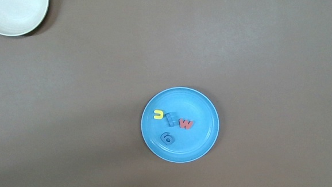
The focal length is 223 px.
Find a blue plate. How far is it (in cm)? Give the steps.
Pixel: (195, 148)
Opposite edges: (140, 124), (219, 124)
Size in pixels = 219 - 140 = 79 px
Physical size: about 19.8 cm
Distance from the camera = focal length * physical size / size in pixels = 223 * 19.8 / 79 = 55.9 cm
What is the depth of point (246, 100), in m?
0.57
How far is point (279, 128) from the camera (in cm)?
58.9
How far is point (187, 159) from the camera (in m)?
0.58
